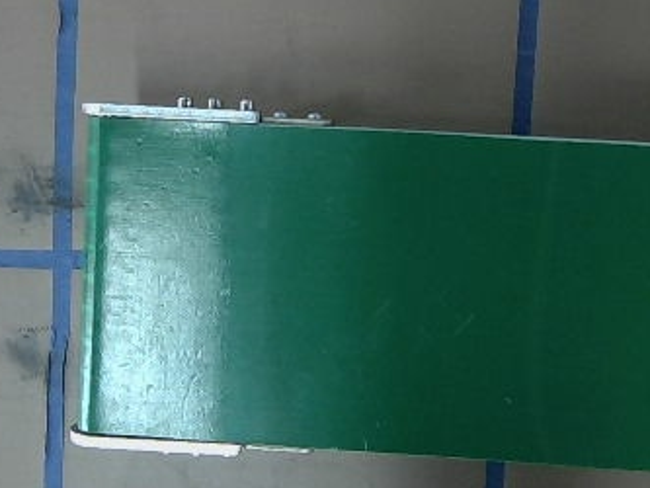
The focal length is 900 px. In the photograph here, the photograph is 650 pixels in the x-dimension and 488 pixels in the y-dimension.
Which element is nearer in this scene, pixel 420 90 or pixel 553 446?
pixel 553 446

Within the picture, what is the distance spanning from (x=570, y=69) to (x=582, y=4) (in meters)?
0.034

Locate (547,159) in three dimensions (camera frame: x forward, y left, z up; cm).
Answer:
(40.9, -10.0, 3.8)

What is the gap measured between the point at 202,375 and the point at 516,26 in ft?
0.786

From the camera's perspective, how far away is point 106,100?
475 millimetres

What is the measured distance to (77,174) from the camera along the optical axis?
1.577ft

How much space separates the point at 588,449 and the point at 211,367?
176mm

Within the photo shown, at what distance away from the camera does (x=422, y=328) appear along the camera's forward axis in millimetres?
418

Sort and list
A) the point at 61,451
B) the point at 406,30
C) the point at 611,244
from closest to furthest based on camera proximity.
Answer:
1. the point at 611,244
2. the point at 406,30
3. the point at 61,451

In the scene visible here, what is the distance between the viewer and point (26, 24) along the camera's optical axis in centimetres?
47.1

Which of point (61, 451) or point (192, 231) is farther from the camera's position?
point (61, 451)

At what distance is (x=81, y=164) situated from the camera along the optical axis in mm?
480

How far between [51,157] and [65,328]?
0.094m

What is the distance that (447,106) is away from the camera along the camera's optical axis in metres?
0.475

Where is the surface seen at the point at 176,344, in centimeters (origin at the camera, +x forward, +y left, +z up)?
(41.9, 6.9, -4.6)

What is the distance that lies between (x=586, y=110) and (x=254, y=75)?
17.5 cm

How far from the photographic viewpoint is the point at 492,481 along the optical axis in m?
0.500

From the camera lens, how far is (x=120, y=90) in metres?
0.475

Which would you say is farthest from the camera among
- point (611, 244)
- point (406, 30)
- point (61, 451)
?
point (61, 451)

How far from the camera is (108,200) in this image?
0.412 meters

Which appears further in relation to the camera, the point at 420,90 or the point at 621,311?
the point at 420,90

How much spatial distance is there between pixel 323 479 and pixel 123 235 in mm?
183

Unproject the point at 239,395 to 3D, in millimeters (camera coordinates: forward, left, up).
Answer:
(421, 40, -70)
